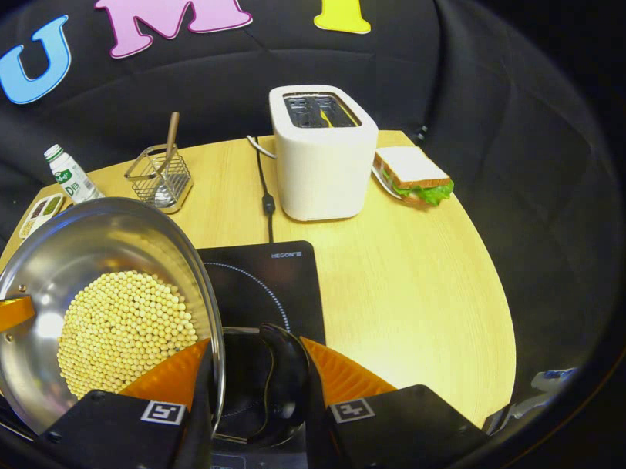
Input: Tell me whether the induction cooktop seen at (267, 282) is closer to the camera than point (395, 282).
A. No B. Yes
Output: B
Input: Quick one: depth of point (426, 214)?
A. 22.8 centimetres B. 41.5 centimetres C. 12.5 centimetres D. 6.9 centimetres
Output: B
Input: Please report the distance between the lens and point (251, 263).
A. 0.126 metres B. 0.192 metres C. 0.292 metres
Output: C
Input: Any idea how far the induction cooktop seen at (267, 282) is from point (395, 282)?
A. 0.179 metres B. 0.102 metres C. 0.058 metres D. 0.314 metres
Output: A
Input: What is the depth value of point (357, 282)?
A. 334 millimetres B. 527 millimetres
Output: A
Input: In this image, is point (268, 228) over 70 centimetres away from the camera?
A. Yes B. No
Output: B
